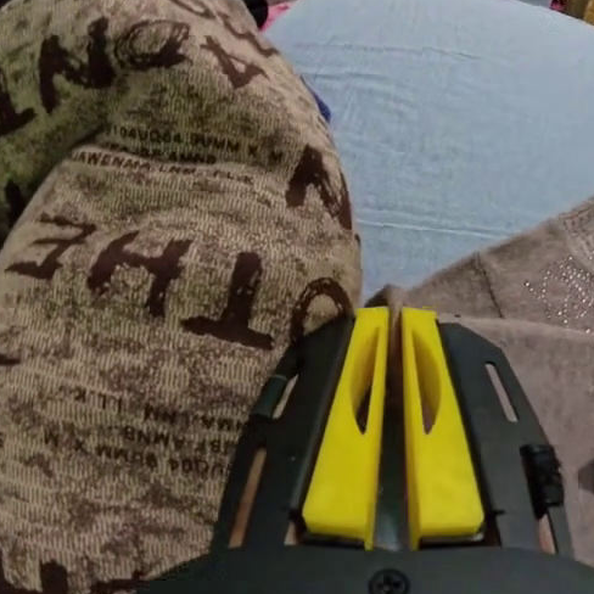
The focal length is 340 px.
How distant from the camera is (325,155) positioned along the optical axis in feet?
0.484

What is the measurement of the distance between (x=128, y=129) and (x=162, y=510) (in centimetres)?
14.7

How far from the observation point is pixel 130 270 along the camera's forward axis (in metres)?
0.118

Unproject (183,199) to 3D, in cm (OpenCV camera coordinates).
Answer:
(-4.5, -3.7, 13.1)

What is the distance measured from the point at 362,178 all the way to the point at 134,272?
0.648ft

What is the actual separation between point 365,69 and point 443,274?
27.7cm

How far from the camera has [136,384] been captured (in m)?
0.113

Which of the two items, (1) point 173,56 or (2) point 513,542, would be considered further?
(1) point 173,56

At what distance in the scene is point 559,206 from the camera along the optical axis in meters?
0.213

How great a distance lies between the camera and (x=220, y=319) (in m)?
0.122

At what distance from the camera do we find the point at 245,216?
0.130 meters

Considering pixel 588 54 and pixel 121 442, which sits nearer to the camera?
pixel 121 442

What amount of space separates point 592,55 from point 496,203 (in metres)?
0.414

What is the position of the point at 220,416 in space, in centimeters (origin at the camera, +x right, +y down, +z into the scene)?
(-2.8, 4.1, 11.8)

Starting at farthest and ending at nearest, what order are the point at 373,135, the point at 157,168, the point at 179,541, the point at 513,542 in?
the point at 373,135 > the point at 157,168 > the point at 179,541 > the point at 513,542

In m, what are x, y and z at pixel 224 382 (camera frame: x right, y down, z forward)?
(-0.026, 0.029, 0.120)

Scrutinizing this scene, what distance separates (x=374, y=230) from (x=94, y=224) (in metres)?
0.176

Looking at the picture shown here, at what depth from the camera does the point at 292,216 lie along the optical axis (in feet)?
0.448

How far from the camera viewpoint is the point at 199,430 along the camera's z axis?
116 mm

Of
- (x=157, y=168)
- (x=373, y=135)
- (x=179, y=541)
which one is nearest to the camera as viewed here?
(x=179, y=541)

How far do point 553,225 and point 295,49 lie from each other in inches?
14.99

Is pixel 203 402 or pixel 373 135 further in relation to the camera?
pixel 373 135

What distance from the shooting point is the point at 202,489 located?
11.5 cm
